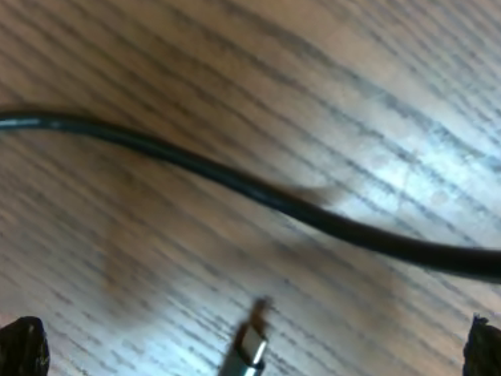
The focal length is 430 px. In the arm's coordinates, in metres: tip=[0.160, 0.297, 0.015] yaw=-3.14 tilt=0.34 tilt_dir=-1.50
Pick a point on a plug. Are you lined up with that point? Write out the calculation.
Plug: at (238, 375)
Going straight down, the gripper lands at: (260, 300)
Offset right in the image ≈ -0.006 m
Offset up in the image ≈ -0.021 m
Image right, in the arm's axes = (cos(yaw), sin(yaw)) = (cos(-3.14), sin(-3.14)) = (-1.000, -0.002)
Image up, in the arm's axes = (-sin(yaw), cos(yaw)) = (0.002, -1.000)
Move = offset right · image right + offset up · image up = -0.006 · (-1.000, -0.002) + (-0.021) · (0.002, -1.000) = (0.006, 0.021) m
Goal = tip + move = (0.160, 0.297) + (0.006, 0.021) = (0.166, 0.318) m
Distance to move = √(0.006² + 0.021²) = 0.022 m
Lined up (within 0.02 m)? 0.022 ≥ 0.02, so no
